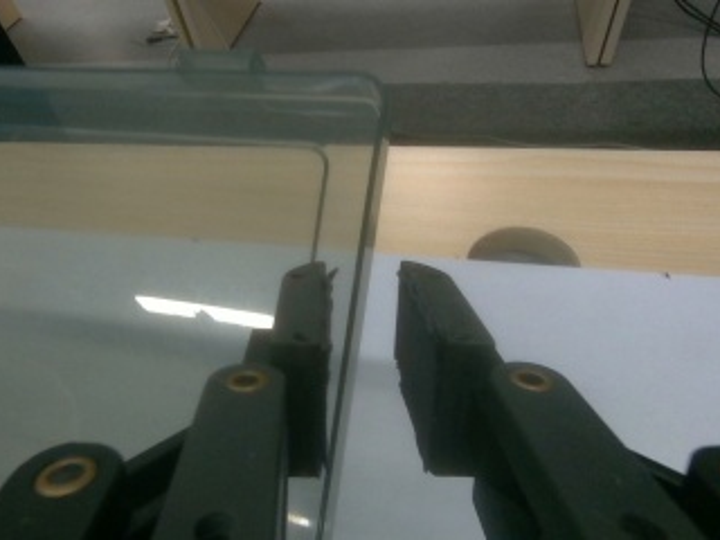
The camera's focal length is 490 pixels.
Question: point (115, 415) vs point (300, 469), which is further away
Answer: point (115, 415)

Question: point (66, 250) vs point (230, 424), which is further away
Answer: point (66, 250)

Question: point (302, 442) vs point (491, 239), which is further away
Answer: point (491, 239)

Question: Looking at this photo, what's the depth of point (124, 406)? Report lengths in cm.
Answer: 18.2 centimeters

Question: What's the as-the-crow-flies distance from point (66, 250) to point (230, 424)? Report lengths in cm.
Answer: 22.7 centimeters

